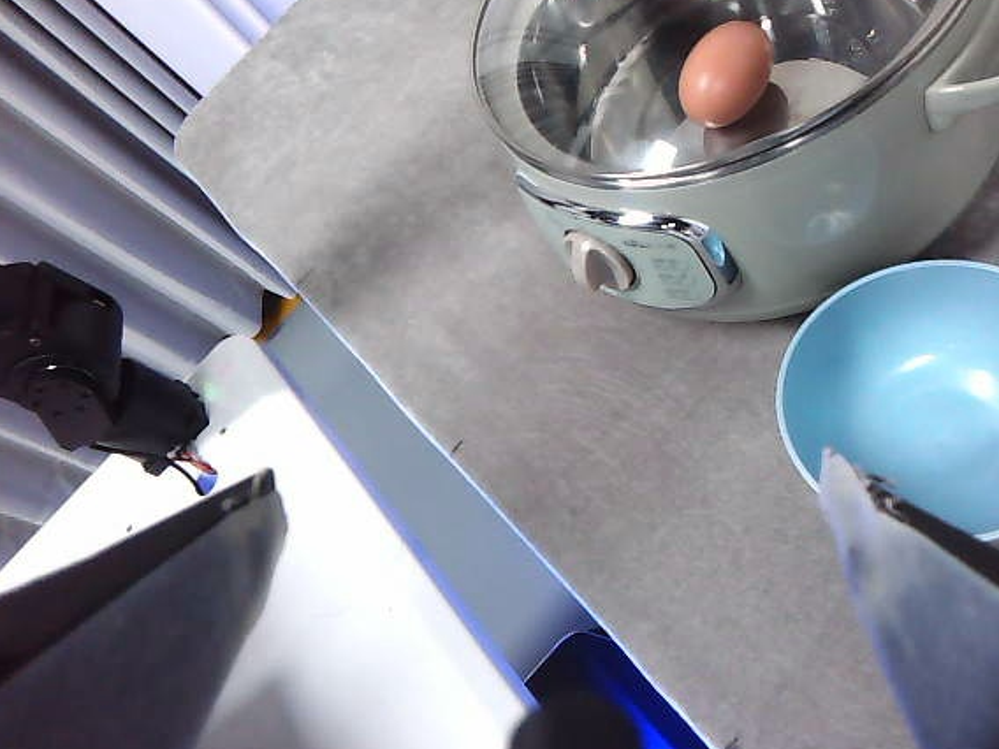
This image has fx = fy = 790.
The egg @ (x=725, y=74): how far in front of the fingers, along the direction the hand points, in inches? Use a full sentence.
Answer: The egg @ (x=725, y=74) lies ahead of the gripper tips, along the gripper axis, by 11.8in.
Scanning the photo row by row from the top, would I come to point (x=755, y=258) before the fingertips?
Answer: Yes.
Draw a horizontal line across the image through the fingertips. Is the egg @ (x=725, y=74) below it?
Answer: No.
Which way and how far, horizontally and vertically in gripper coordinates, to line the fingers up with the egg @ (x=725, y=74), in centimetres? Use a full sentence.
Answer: The sideways and vertical offset from the gripper's axis to the egg @ (x=725, y=74) is 8.2cm right and 5.1cm up.
